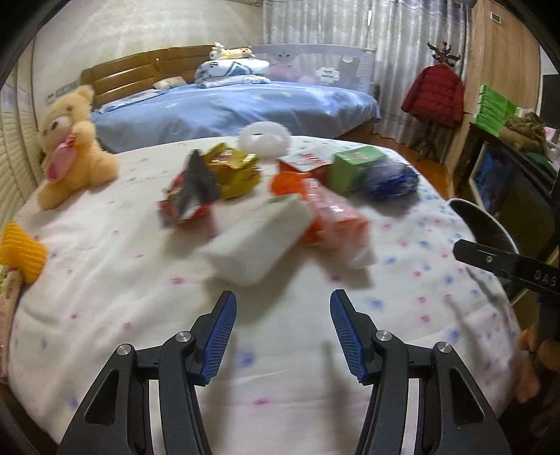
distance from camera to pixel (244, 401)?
Approx. 11.5 centimetres
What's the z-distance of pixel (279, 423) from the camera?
Approx. 10.6 centimetres
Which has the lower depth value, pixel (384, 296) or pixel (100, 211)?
Pixel (384, 296)
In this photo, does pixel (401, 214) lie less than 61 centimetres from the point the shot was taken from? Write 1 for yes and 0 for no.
1
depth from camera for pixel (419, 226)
Approx. 25.6 centimetres
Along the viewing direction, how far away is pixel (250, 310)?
Approx. 16.4 centimetres
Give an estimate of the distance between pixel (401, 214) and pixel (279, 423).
Approx. 27.5 centimetres
